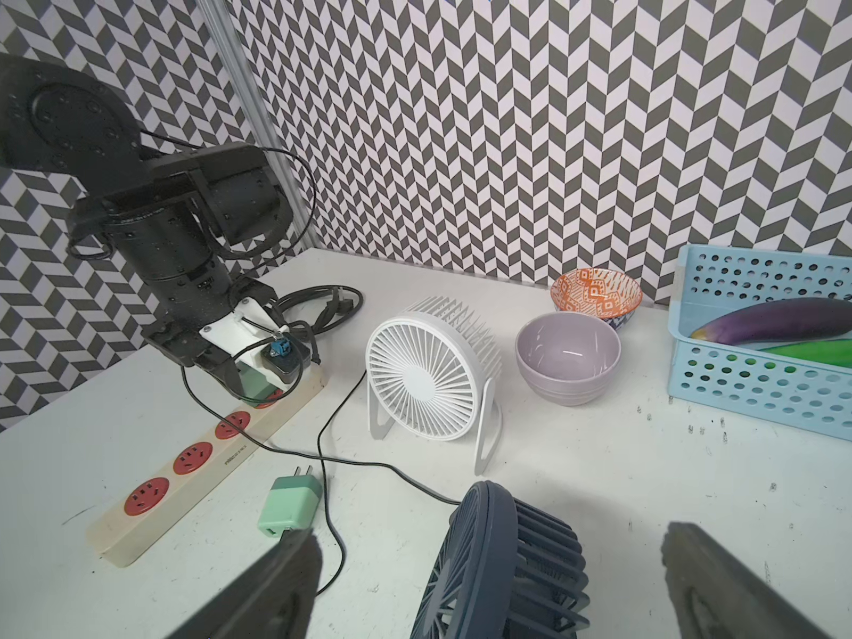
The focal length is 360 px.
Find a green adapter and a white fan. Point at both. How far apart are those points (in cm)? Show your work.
Green adapter: pixel (295, 493), depth ~ 33.6 cm
White fan: pixel (430, 353), depth ~ 31.4 cm
Difference in the image plane ~ 18.0 cm
Depth difference = 33.6 - 31.4 = 2.2 cm
Straight-line distance = sqrt(difference in the image plane**2 + depth difference**2) = sqrt(18.0**2 + 2.2**2) = 18.1 cm
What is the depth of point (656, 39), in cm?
38.1
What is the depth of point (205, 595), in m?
0.300
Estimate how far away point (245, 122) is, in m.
0.706
